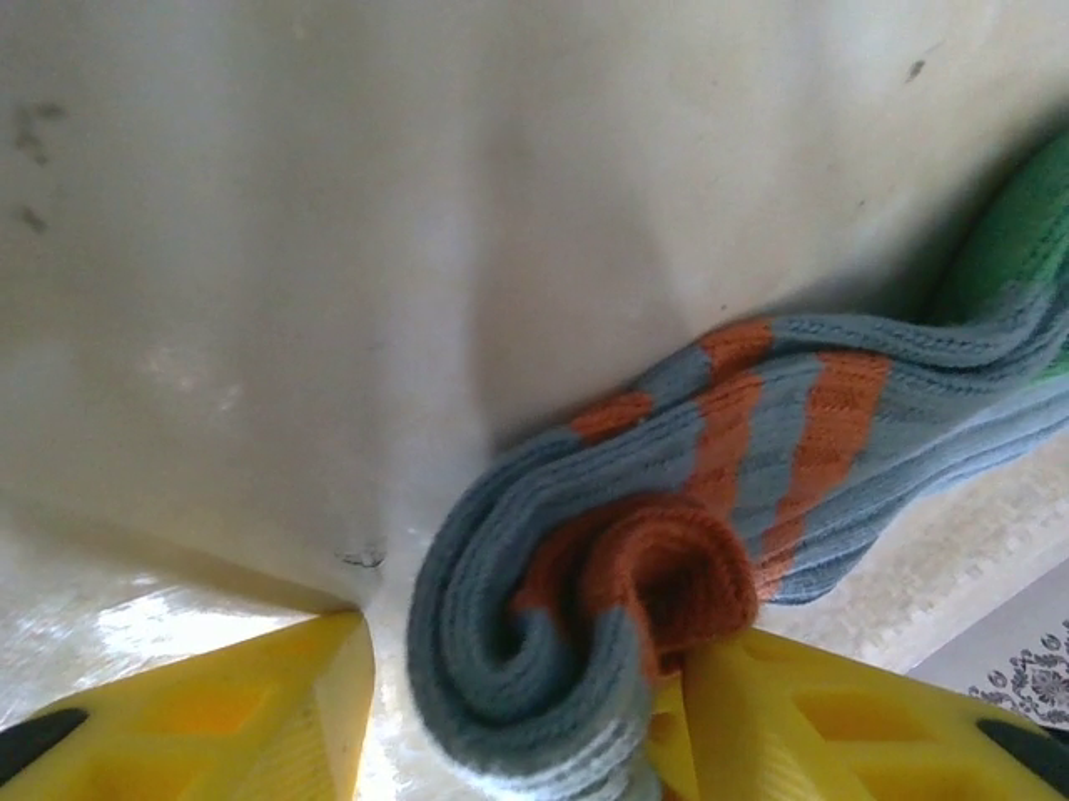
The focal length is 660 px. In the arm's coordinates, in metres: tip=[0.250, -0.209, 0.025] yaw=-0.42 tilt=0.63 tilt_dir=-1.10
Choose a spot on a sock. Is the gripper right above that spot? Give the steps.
Sock: at (668, 484)
Going straight down, the gripper lands at: (490, 578)
Gap right in the picture ≈ 0.023 m
Gap up in the picture ≈ 0.020 m
Picture right, in the arm's axes = (cos(yaw), sin(yaw)) = (cos(-0.42), sin(-0.42)) = (0.913, -0.408)
Picture up, in the arm's axes = (-sin(yaw), cos(yaw)) = (0.408, 0.913)
Move = gap right · picture right + gap up · picture up = 0.023 · (0.913, -0.408) + 0.020 · (0.408, 0.913) = (0.029, 0.009) m
New position = tip + move = (0.250, -0.209) + (0.029, 0.009) = (0.279, -0.200) m
Length of the move = √(0.029² + 0.009²) = 0.030 m
Lined up (within 0.02 m)? 0.030 ≥ 0.02, so no
